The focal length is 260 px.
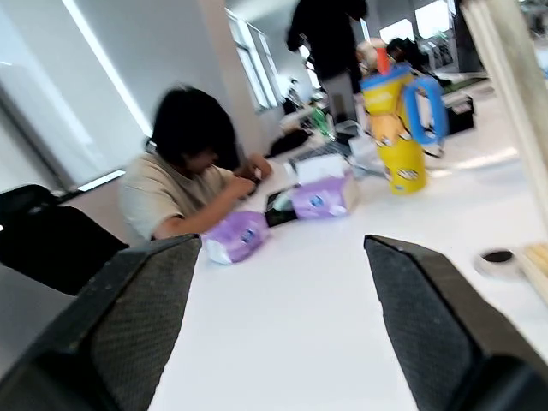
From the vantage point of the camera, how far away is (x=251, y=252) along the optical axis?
537 mm

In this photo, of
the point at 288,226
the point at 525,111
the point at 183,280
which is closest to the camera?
the point at 183,280

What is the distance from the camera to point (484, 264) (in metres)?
0.286

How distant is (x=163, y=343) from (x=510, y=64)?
0.607ft

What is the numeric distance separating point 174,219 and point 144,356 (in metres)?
0.733

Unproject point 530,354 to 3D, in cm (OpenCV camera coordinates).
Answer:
(4.3, 2.2, 4.4)

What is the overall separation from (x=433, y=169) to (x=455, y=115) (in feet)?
0.729

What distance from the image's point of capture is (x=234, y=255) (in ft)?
1.672

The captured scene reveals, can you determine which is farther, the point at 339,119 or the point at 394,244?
the point at 339,119

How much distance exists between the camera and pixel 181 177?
35.68 inches

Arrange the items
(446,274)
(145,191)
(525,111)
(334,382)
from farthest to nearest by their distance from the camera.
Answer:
1. (145,191)
2. (334,382)
3. (525,111)
4. (446,274)

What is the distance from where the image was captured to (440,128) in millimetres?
406

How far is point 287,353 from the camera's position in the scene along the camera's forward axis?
0.281 metres

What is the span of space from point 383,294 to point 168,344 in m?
0.067

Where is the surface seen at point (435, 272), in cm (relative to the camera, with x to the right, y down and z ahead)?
(3.8, 1.2, 6.3)

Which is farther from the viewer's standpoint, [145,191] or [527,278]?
[145,191]

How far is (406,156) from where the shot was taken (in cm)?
47.0

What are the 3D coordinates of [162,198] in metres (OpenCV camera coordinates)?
(-0.347, -0.076, 0.768)

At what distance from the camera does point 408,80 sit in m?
0.418

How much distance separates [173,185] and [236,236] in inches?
17.28

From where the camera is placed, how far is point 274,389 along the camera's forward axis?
250 mm

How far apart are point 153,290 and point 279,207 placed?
600 millimetres

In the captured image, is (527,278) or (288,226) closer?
(527,278)
